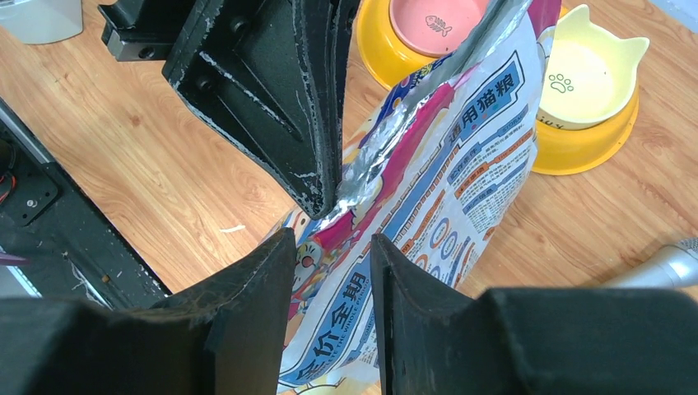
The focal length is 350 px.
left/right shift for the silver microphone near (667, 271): 35 centimeters to the right
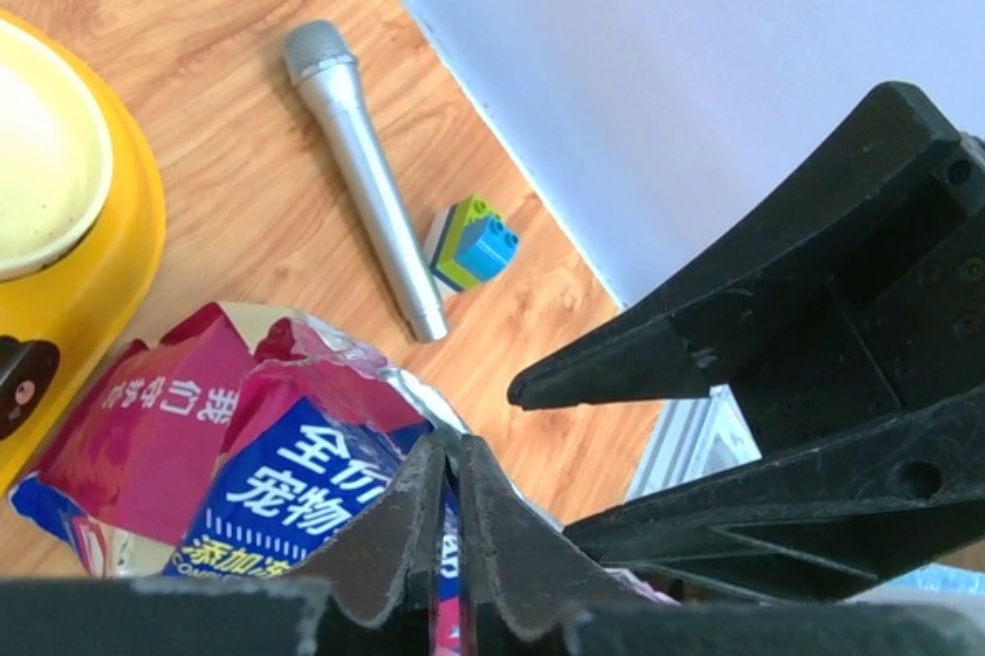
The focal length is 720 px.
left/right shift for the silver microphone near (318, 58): 9 centimeters to the left
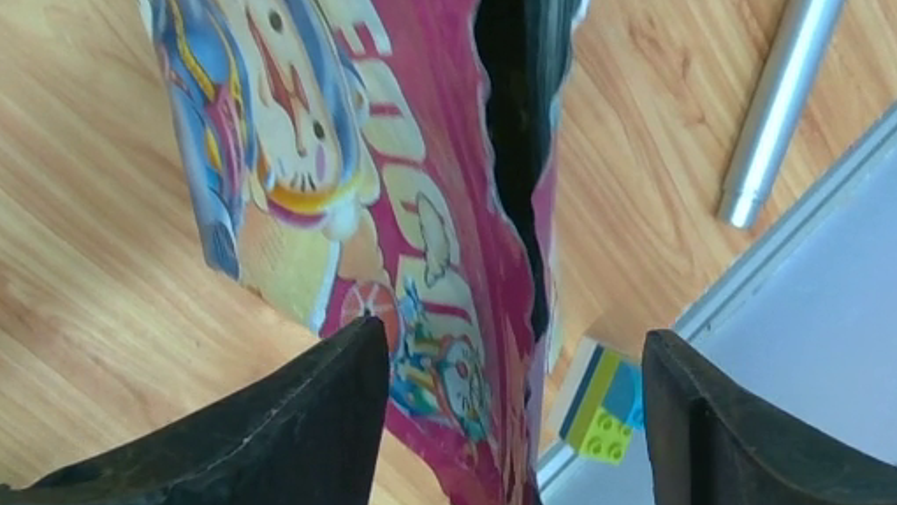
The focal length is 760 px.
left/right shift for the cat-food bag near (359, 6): 3 centimeters to the left
